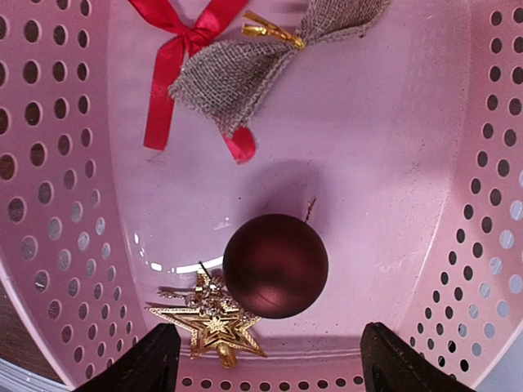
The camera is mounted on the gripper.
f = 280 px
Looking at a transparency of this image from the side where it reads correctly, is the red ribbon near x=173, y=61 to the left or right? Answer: Left
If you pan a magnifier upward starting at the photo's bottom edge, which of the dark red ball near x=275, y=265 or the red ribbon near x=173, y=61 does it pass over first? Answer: The dark red ball
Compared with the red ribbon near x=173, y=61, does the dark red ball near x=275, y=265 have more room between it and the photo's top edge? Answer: Yes
